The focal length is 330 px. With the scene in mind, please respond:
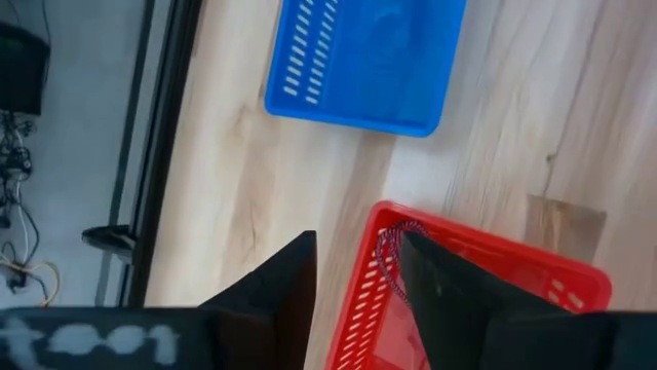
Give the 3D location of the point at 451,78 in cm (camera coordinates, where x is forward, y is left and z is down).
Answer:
(22.5, -8.2, -7.5)

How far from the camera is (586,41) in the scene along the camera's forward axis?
0.633 feet

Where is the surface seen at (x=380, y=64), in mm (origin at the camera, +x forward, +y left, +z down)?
(246, -37, -92)

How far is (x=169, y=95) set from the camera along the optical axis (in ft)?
1.079

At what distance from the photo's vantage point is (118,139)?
1.722 meters

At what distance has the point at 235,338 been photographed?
38 millimetres

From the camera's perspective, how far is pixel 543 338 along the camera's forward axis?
4.6 centimetres

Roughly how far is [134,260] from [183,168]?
4.26 inches

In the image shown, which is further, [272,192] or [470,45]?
[272,192]

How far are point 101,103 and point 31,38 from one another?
69.5 centimetres

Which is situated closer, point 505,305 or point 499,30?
point 505,305

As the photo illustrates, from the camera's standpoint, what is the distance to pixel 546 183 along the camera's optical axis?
20.0 cm

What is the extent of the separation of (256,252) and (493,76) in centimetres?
22.9

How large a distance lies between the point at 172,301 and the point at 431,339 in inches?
12.91

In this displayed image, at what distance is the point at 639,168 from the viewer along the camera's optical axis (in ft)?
0.596

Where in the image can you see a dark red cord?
(393, 248)

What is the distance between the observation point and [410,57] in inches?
9.34

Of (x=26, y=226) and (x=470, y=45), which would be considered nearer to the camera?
(x=470, y=45)
